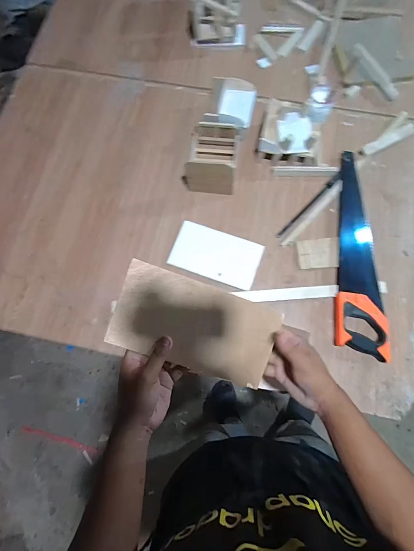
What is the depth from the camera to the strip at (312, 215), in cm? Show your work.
Edges: (341, 180), (280, 244)
Physical size across the view ≈ 22.6 cm
Size in the image = √((341 - 280)² + (244 - 180)²) = 88 px
Focal length ≈ 300 px
Distance = focal length · physical size / size in the image = 300 · 22.6 / 88 = 77.0 cm
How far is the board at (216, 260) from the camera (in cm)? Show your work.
Edges: (174, 241), (257, 269)
Physical size across the view ≈ 21.9 cm
Size in the image = √((257 - 174)² + (269 - 241)²) = 88 px
Distance = focal length · physical size / size in the image = 300 · 21.9 / 88 = 74.7 cm
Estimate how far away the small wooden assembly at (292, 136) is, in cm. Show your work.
Edges: (287, 102), (288, 165)
Physical size across the view ≈ 16.3 cm
Size in the image = √((288 - 287)² + (165 - 102)²) = 63 px
Distance = focal length · physical size / size in the image = 300 · 16.3 / 63 = 77.6 cm
